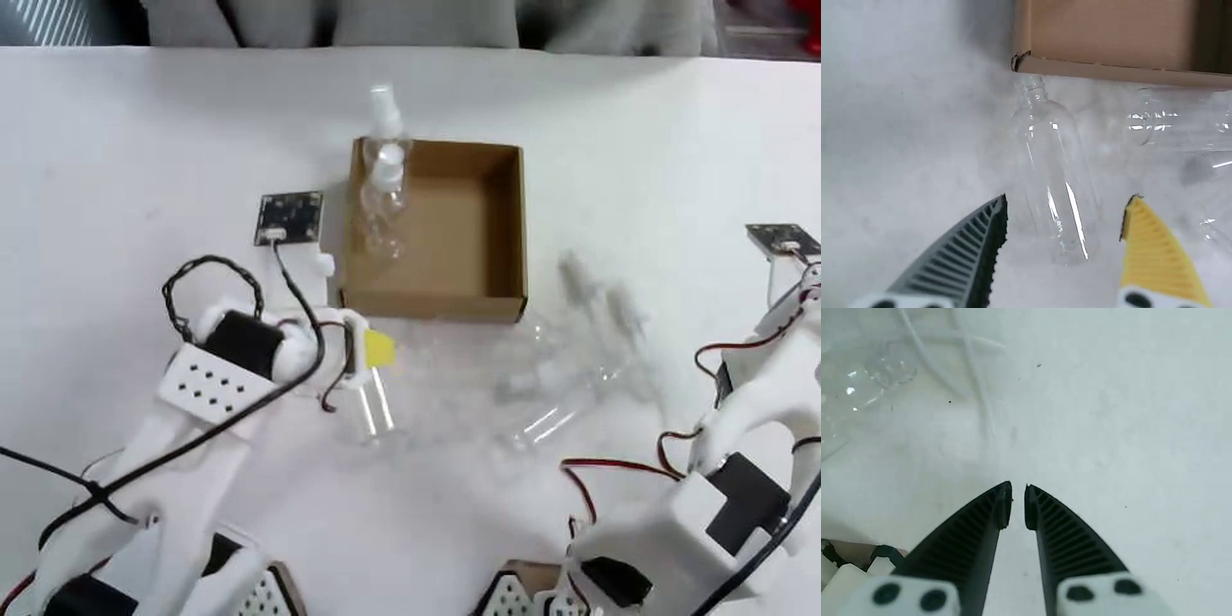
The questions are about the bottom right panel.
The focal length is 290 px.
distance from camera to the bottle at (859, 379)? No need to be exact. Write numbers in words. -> Seven inches
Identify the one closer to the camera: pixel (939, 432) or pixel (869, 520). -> Pixel (939, 432)
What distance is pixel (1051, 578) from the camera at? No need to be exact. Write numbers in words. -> Three inches
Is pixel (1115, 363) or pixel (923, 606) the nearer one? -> Pixel (923, 606)
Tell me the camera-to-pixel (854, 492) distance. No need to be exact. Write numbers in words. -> Eight inches
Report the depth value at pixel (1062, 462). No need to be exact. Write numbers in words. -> Seven inches
